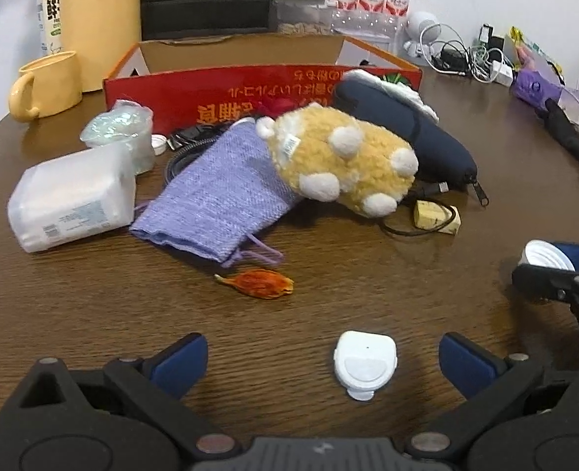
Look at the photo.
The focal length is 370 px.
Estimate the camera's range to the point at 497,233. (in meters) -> 0.251 m.
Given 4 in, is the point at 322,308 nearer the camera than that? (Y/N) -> N
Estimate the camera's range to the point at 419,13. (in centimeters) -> I'd estimate 69.4 cm.
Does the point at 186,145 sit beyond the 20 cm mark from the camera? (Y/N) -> Y
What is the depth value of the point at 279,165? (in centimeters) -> It's about 20.9 cm away.
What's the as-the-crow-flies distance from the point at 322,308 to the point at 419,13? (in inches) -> My estimate is 31.3 in.
